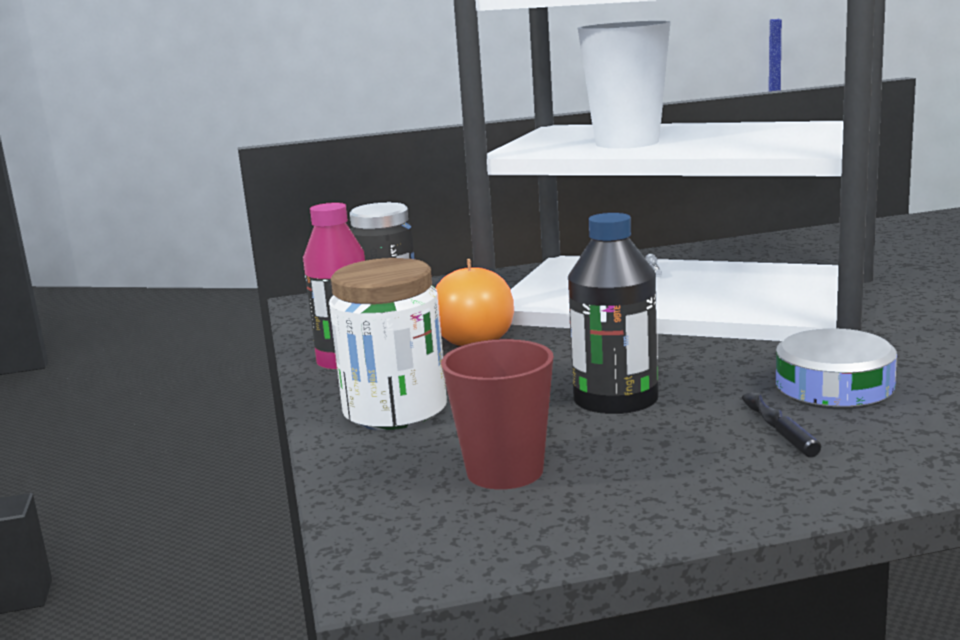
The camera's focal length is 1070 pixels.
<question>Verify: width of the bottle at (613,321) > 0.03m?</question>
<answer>Yes.</answer>
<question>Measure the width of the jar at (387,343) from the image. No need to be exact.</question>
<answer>I'd estimate 0.08m.</answer>
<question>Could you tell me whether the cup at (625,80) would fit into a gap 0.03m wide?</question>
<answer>No.</answer>
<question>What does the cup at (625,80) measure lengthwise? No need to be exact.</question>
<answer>around 0.11m</answer>
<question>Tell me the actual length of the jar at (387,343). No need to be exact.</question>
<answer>0.13m.</answer>
